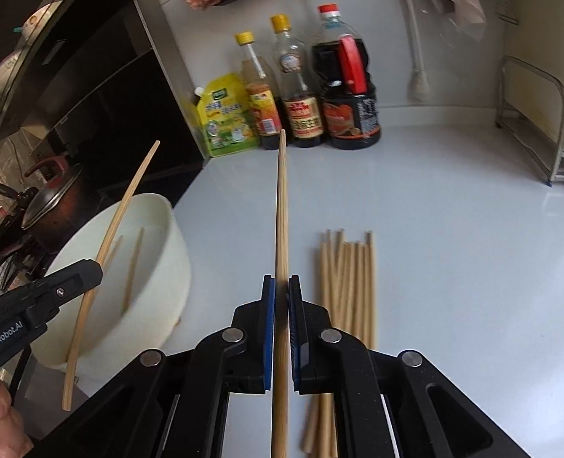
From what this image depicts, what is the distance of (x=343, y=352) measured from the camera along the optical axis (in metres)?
0.067

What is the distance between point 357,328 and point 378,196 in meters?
0.193

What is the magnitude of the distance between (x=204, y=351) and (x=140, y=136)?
63.3 centimetres

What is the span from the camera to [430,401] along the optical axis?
0.151 feet

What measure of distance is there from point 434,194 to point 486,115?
309 millimetres

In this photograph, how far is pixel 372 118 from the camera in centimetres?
39.9

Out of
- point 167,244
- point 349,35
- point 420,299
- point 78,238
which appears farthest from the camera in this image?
point 78,238

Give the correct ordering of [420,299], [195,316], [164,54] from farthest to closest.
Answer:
[164,54] > [195,316] > [420,299]

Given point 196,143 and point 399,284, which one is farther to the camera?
point 196,143

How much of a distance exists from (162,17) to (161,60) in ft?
0.408

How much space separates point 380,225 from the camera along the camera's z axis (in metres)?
0.298

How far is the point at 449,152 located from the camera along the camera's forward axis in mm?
363

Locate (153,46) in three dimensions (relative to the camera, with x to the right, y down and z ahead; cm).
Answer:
(-25.6, -36.5, 37.4)

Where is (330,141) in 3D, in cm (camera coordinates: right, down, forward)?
(9.5, -17.1, 48.3)

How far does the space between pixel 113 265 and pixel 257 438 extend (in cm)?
32.9

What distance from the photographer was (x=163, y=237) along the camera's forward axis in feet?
1.171

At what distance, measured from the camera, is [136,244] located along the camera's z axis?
36.5 cm

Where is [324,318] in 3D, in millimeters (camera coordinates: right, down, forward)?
(16, 33, 90)

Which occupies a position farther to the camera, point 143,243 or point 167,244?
point 143,243

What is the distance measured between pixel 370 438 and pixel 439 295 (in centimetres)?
22.0

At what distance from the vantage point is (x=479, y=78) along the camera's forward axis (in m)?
0.340

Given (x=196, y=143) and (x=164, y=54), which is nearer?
(x=164, y=54)

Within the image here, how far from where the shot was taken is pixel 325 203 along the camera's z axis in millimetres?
354
